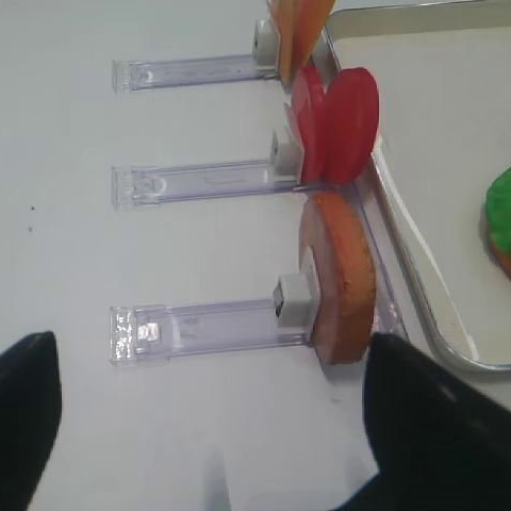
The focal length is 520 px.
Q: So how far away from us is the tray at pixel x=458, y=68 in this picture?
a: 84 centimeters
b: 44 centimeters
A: b
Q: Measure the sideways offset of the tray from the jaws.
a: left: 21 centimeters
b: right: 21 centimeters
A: b
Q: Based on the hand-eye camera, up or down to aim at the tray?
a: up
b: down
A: a
